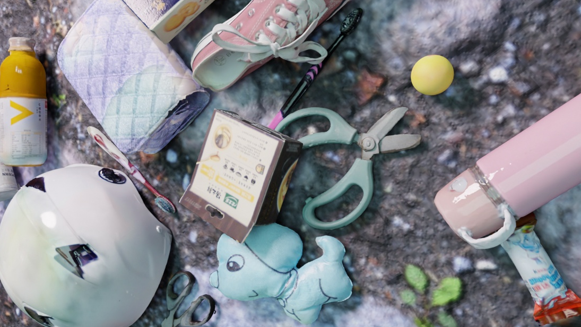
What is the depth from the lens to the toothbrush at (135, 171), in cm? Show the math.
Edge pixels: (88, 126), (173, 213)
Actual size across the view ≈ 17.0 cm
Size in the image = √((173 - 88)² + (213 - 126)²) = 122 px
Focal length ≈ 490 px
Distance = focal length · actual size / size in the image = 490 · 17.0 / 122 = 68.3 cm
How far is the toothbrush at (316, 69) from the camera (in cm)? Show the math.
Edge pixels: (360, 8), (271, 129)
Actual size across the view ≈ 17.4 cm
Size in the image = √((360 - 271)² + (129 - 8)²) = 150 px
Distance = focal length · actual size / size in the image = 490 · 17.4 / 150 = 56.8 cm
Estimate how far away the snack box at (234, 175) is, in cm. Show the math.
Edge pixels: (261, 125), (221, 231)
Actual size across the view ≈ 13.4 cm
Size in the image = √((261 - 221)² + (231 - 125)²) = 113 px
Distance = focal length · actual size / size in the image = 490 · 13.4 / 113 = 58.1 cm
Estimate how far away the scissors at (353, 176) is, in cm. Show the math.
Edge pixels: (406, 107), (309, 225)
Actual size across the view ≈ 17.2 cm
Size in the image = √((406 - 309)² + (225 - 107)²) = 153 px
Distance = focal length · actual size / size in the image = 490 · 17.2 / 153 = 55.1 cm
